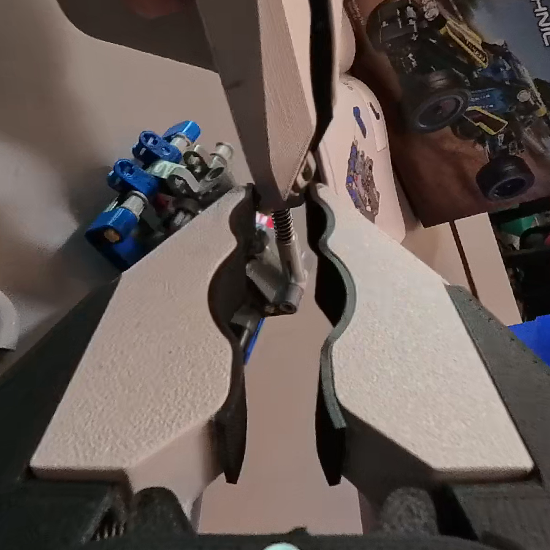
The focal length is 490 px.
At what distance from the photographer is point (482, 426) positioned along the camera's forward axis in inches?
2.76

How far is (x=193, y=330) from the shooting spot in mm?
85

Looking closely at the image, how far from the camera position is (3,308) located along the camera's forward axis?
128mm

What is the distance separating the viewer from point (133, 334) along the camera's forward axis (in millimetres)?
84

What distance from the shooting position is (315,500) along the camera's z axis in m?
0.229

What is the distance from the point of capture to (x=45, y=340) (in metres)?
0.083

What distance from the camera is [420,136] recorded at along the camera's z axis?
1.189 feet

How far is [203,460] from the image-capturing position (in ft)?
0.242

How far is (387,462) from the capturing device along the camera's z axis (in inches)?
2.73
